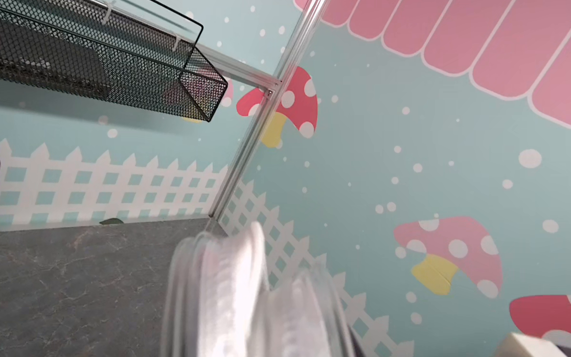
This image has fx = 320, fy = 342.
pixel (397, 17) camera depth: 73.7 centimetres.
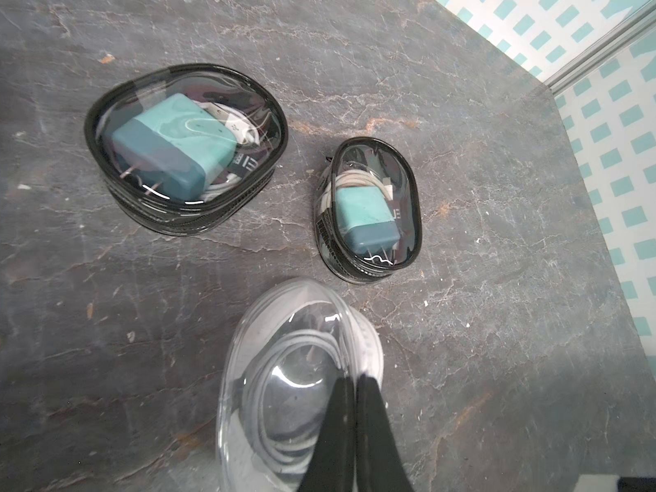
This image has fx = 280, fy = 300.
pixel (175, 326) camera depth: 15.9 centimetres.
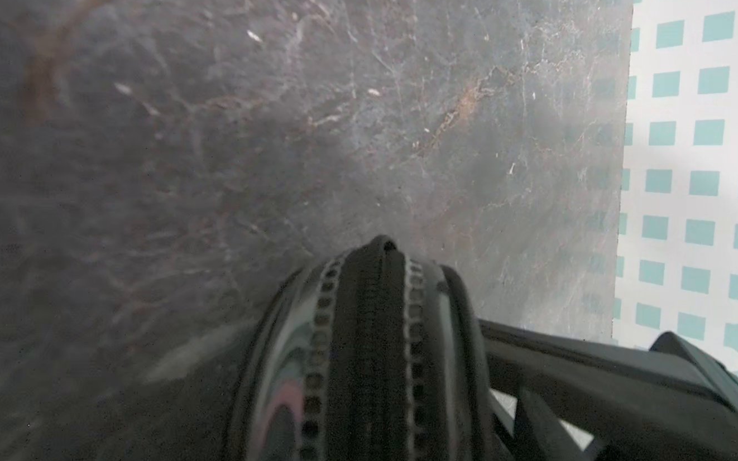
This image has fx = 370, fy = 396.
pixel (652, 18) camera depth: 44.0 centimetres.
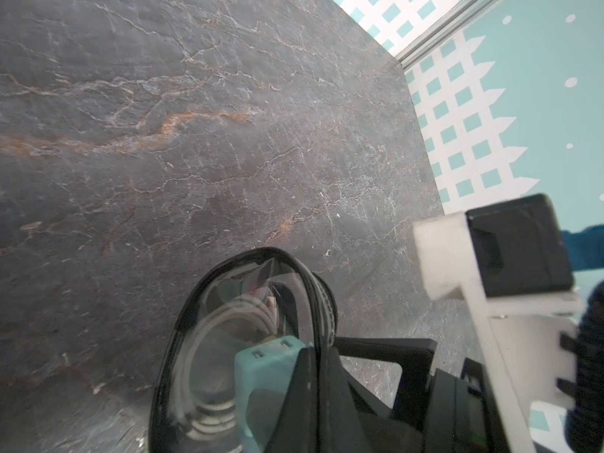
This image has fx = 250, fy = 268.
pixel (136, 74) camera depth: 17.8 centimetres.
